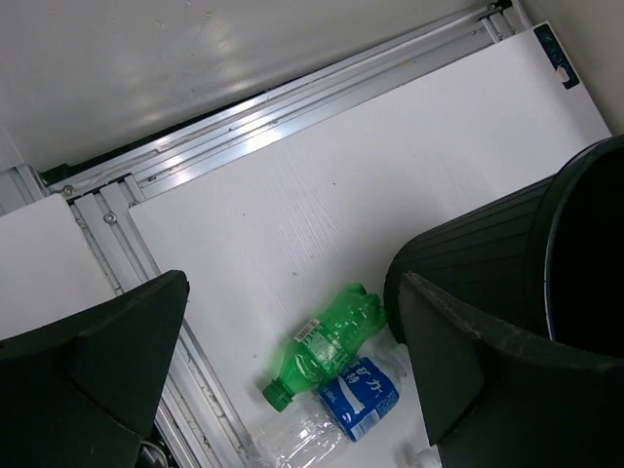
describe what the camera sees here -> Two dark gripper fingers are over a white surface edged with metal rails, with a green bottle and a clear blue-labelled bottle lying next to a black bin.
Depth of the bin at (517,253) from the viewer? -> Around 251 millimeters.
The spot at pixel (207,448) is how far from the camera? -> Around 414 millimeters.
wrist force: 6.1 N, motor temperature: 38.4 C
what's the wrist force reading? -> 6.1 N
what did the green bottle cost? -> Can't tell from a photo.
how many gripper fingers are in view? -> Two gripper fingers are in view.
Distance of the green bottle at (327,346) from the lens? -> Around 398 millimeters.
